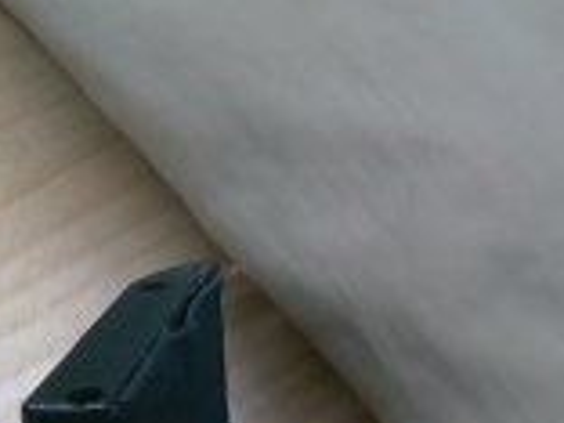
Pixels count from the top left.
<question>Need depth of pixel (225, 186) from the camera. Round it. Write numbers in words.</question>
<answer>thirteen centimetres</answer>
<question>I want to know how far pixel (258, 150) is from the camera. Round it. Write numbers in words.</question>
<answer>thirteen centimetres</answer>
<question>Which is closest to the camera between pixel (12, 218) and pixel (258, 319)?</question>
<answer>pixel (258, 319)</answer>
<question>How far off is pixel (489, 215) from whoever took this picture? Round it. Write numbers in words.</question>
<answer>twelve centimetres</answer>
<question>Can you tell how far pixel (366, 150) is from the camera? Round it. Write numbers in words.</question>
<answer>thirteen centimetres</answer>
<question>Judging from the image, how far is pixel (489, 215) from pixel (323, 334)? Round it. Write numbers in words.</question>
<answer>three centimetres</answer>
